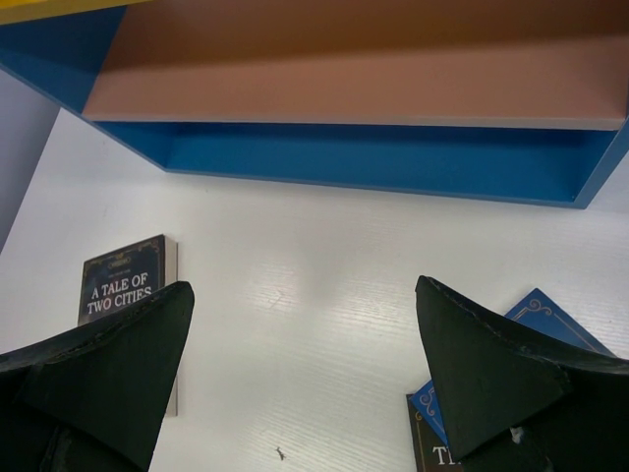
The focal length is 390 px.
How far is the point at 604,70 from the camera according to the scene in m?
0.237

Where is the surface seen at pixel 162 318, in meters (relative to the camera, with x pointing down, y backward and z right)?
(0.025, -0.120, -0.048)

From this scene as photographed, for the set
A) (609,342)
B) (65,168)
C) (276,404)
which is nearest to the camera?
(609,342)

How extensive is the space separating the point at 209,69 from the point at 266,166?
139 millimetres

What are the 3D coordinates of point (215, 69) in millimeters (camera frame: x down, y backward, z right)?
(-159, -363, -95)

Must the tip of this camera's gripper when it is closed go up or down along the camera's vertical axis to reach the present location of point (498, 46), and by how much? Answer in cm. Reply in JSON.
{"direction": "up", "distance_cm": 15.2}

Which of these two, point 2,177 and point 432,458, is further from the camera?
point 2,177

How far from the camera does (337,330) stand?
0.394 metres

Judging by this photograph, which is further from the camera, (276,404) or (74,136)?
(74,136)

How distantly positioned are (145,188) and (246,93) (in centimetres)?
28.6

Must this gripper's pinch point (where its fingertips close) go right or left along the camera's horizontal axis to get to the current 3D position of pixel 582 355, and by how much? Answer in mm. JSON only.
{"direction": "right", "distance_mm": 58}

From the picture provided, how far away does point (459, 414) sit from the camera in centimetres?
10.5

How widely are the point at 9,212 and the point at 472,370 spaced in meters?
0.815

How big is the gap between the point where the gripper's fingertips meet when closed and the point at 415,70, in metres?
0.212

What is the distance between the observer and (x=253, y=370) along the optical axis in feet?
1.359

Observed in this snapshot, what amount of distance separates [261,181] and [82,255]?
0.300m

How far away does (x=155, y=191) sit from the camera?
1.788 feet

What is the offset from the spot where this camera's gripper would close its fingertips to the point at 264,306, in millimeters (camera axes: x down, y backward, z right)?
(56, -282, -52)

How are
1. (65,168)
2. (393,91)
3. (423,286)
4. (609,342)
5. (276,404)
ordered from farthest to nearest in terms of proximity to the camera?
(65,168), (276,404), (609,342), (393,91), (423,286)

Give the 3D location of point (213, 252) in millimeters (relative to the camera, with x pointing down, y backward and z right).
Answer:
(16, -478, -126)

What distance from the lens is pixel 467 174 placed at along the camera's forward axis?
0.384 m

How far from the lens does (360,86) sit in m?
0.299

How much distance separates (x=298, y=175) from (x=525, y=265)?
0.840 feet

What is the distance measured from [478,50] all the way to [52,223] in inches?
25.06

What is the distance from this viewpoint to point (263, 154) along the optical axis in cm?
48.3

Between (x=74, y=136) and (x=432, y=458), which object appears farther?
(x=74, y=136)

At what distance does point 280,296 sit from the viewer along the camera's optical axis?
42.9 centimetres
